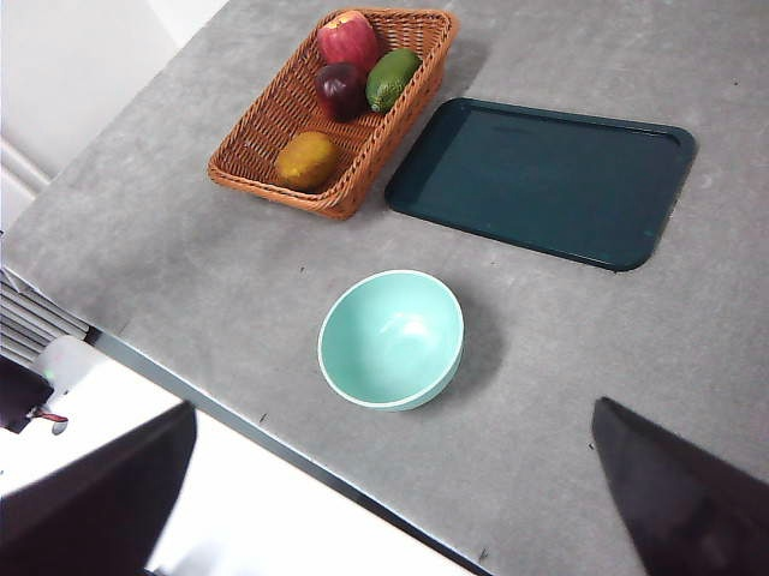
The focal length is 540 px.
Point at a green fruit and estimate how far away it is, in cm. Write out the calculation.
Pixel: (393, 78)
Edge pixels: (369, 107), (409, 48)
Span in the image = √((409 − 369)² + (107 − 48)²) = 71 px
Physical span ≈ 7.7 cm
Distance from the camera = focal length × physical span / span in the image = 540 × 7.7 / 71 = 58.6 cm
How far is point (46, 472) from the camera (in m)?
0.52
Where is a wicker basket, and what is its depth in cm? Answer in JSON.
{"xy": [258, 144], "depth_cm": 63.5}
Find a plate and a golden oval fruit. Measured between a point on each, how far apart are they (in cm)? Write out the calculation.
Plate: at (541, 180), depth ≈ 52.4 cm
Golden oval fruit: at (306, 160), depth ≈ 56.8 cm
Gap in the image plane ≈ 23.5 cm
Depth gap = 56.8 − 52.4 = 4.4 cm
Straight-line distance = √(gap in the image plane² + depth gap²) = √(23.5² + 4.4²) = 23.9 cm
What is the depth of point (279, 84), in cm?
64.2
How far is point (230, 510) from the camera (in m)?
0.45
